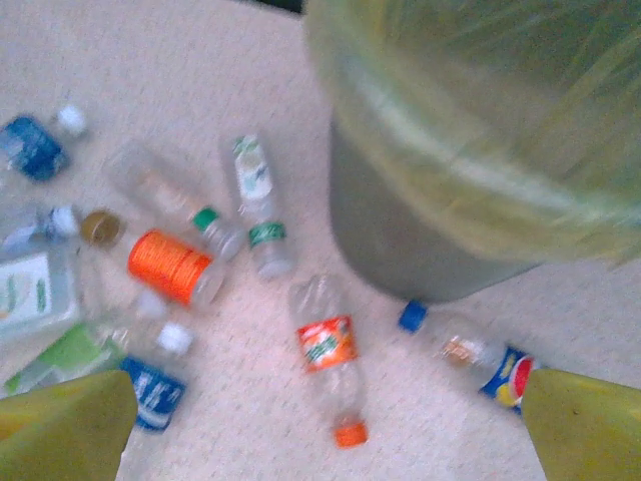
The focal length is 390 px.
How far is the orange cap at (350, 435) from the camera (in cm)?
36.6
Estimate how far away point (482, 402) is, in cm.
39.8
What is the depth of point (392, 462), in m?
0.373
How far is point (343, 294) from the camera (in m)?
0.432
